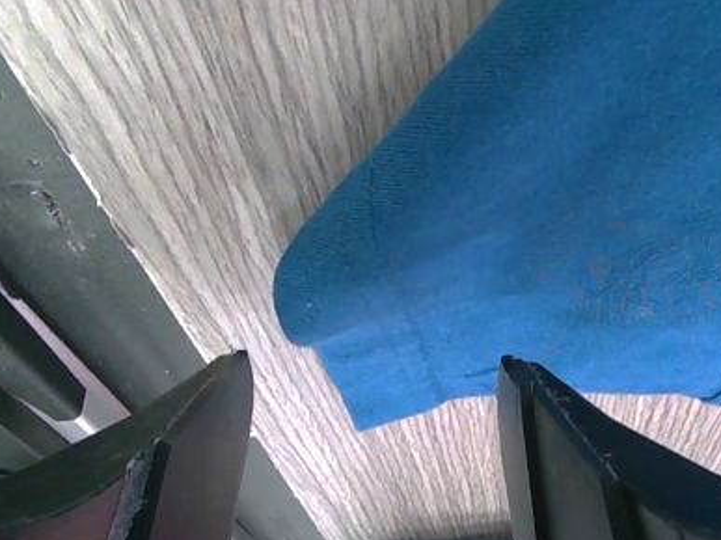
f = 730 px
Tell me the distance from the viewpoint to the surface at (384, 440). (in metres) 0.230
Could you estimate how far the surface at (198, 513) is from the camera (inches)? 4.1
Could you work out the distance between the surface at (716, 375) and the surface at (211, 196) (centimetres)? 12.9
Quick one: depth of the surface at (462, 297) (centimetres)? 16.0
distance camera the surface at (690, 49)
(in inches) 4.0
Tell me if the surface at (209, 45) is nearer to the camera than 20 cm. Yes.
